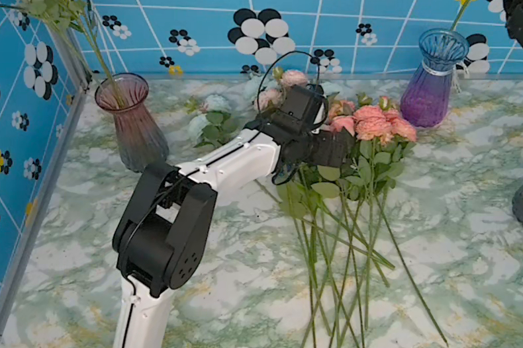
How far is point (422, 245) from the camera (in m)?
0.945
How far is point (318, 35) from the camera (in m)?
1.186
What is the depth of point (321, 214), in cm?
97.1
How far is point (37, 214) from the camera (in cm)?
104.3
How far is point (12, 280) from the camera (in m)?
0.955
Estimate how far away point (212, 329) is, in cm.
84.7
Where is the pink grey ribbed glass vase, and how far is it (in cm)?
(143, 149), 99.2 cm
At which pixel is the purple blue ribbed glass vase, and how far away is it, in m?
(428, 86), 1.035 m
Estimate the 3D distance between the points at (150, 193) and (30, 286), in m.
0.515
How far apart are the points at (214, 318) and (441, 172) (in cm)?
55.6
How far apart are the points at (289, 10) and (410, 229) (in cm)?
54.7
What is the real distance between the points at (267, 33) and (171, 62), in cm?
26.2
